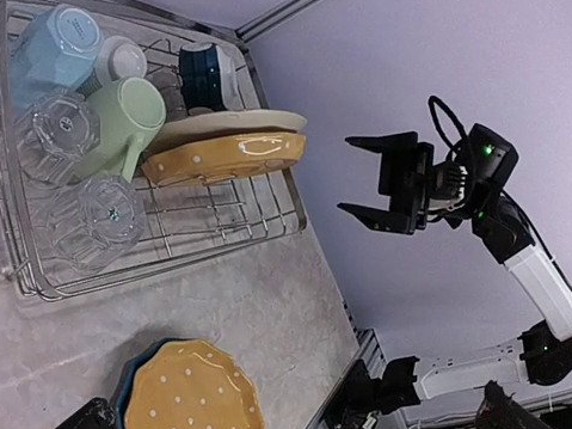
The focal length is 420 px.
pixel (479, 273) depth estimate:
0.80 metres
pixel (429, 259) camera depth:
0.85 metres
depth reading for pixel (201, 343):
0.46 metres
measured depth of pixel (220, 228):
0.61 metres
